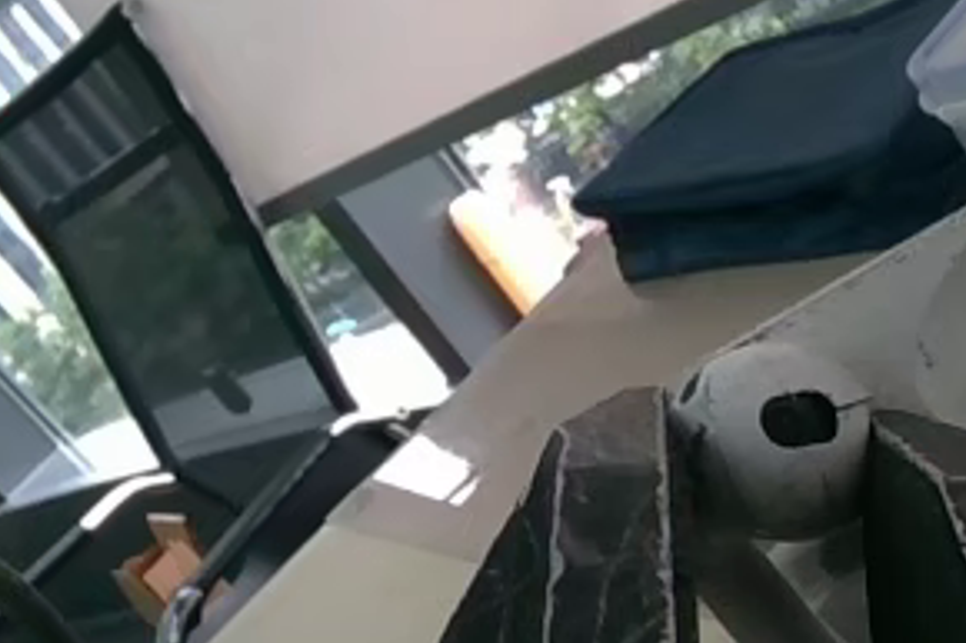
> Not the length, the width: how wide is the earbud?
0.012 m
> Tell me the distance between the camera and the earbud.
0.096 m
